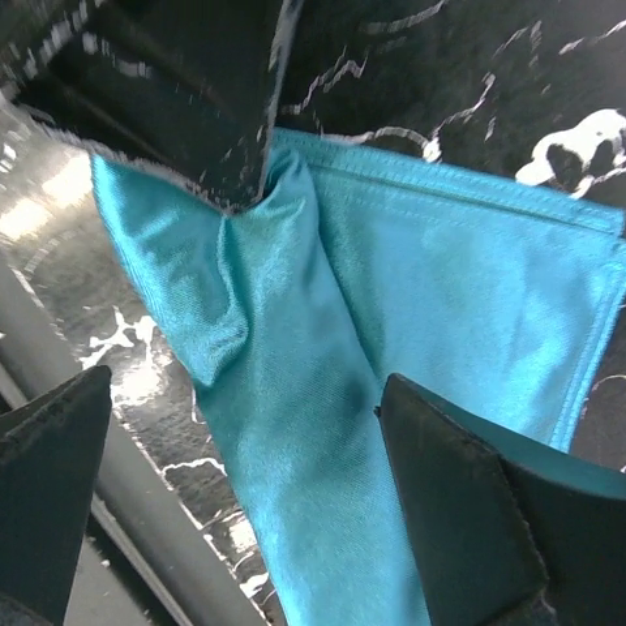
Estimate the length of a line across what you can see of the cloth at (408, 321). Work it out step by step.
Real size ≈ 15.1 cm
Opposite edges: (205, 416), (622, 222)
Apparent size = √((622 − 205)² + (416 − 222)²) = 460 px
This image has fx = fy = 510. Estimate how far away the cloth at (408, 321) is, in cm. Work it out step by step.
Depth = focal length × real size ÷ apparent size = 510 × 15.1 ÷ 460 = 16.7 cm
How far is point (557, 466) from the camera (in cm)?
8.0
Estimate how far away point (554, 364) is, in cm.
17.9
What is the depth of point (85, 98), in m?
0.107
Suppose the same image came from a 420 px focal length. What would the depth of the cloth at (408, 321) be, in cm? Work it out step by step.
Depth = focal length × real size ÷ apparent size = 420 × 15.1 ÷ 460 = 13.8 cm
